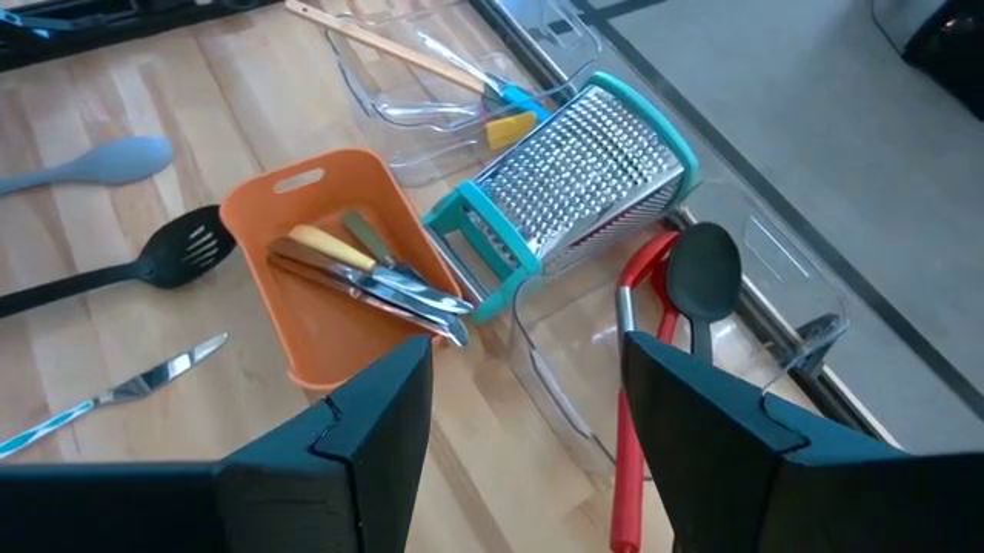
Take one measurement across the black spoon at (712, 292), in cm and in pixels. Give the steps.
Real size ≈ 6.7 cm
Edges: (668, 292), (738, 292)
Size in pixels = 738 - 668 = 70 px
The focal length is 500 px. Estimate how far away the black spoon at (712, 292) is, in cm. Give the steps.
Distance from the camera = focal length · real size / size in pixels = 500 · 6.7 / 70 = 47.9 cm
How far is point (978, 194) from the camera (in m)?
1.884
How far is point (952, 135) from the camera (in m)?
2.020
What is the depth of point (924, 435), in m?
1.407
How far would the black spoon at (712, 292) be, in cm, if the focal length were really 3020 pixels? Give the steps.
Distance from the camera = focal length · real size / size in pixels = 3020 · 6.7 / 70 = 289.1 cm
